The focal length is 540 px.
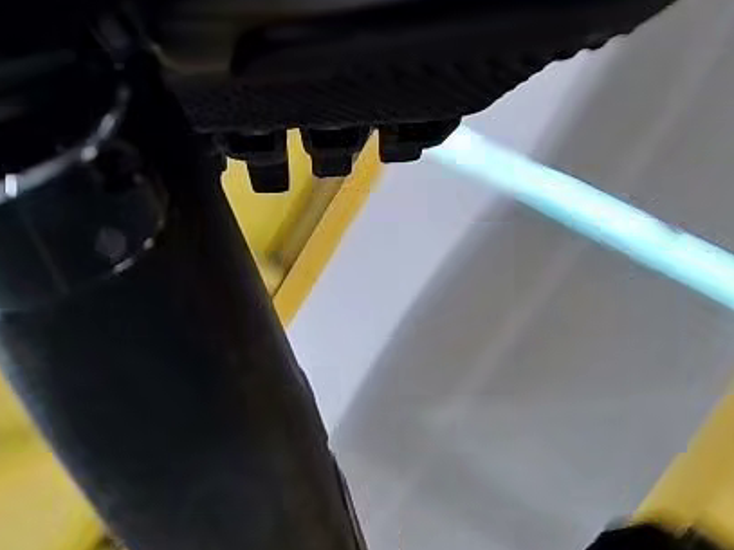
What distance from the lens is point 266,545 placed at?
8.0 cm

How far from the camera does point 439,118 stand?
74 mm

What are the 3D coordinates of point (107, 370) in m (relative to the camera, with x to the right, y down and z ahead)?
(-0.031, 0.011, 0.061)

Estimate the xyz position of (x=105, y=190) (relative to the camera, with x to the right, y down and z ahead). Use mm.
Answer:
(-28, -9, 56)

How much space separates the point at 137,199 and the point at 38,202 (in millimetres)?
10

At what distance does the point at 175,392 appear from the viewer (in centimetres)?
6.5

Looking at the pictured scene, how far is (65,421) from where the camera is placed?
0.205 ft

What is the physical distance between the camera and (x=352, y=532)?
0.314ft

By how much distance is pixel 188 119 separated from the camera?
0.219 ft

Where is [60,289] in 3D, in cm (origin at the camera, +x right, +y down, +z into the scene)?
(-3.5, 0.1, 5.7)

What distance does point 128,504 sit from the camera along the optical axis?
2.72 inches

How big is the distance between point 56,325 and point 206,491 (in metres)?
0.031

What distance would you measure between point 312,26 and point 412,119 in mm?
19

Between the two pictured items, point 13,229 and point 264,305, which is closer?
point 13,229

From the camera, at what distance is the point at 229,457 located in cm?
7.2

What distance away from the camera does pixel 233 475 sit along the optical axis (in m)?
0.073

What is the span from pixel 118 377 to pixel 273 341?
0.022m

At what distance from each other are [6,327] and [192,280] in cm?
2.2

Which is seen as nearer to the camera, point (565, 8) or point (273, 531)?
point (565, 8)
